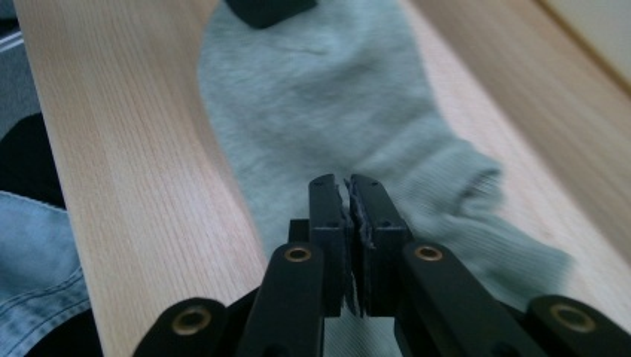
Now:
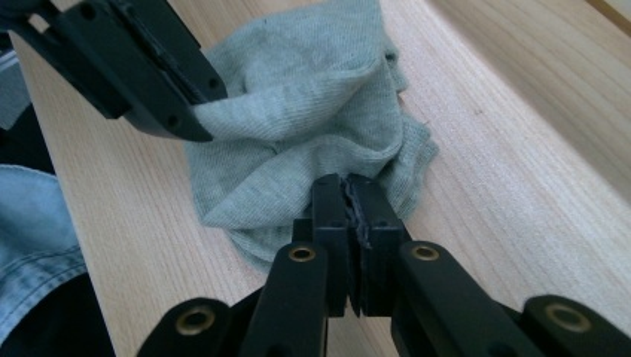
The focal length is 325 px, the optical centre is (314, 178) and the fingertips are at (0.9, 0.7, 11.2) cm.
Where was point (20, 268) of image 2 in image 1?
[8, 311]
